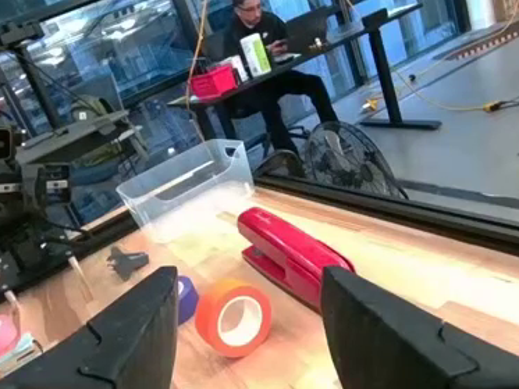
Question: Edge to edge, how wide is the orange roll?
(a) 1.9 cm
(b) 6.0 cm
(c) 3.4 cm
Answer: b

